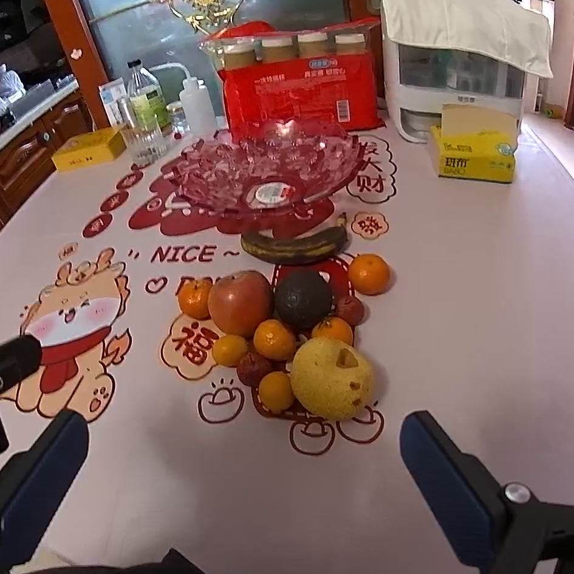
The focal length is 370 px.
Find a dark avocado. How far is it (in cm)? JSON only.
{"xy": [302, 299], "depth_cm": 34.3}
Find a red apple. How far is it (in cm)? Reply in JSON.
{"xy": [241, 299], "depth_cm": 35.5}
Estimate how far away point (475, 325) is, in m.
0.336
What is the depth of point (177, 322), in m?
0.419
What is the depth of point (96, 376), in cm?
39.3
